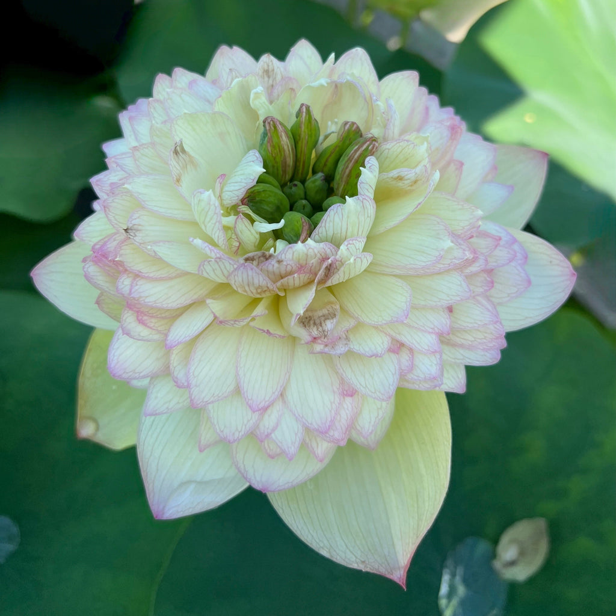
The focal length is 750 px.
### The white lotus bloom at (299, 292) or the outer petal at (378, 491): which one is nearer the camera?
Pretty sure it's the white lotus bloom.

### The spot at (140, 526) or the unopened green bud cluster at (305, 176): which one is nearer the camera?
Pretty sure it's the unopened green bud cluster at (305, 176).

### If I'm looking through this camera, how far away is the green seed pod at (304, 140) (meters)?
That's 0.224 m.

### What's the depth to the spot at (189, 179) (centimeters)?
It's roughly 21.2 cm from the lens.

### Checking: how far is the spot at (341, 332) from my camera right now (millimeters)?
Maybe 207 mm.

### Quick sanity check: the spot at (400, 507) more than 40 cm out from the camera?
no

